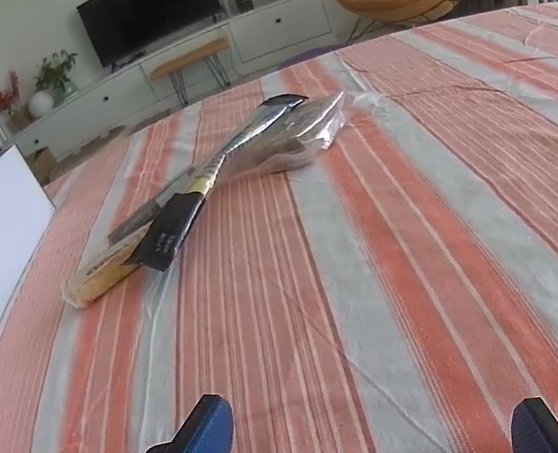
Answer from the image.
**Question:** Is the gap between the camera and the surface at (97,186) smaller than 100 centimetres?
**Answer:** Yes

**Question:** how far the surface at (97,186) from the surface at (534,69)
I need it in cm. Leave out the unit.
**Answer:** 49.0

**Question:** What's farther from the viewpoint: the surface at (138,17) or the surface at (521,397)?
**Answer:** surface at (138,17)

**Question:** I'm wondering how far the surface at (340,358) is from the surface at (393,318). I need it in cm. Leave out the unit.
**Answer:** 3.0

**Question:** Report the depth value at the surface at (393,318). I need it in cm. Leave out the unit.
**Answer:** 18.8

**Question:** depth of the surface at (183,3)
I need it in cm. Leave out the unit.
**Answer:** 258.6

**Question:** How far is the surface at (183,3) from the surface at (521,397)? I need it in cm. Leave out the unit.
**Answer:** 297.6

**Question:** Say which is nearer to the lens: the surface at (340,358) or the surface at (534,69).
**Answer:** surface at (340,358)

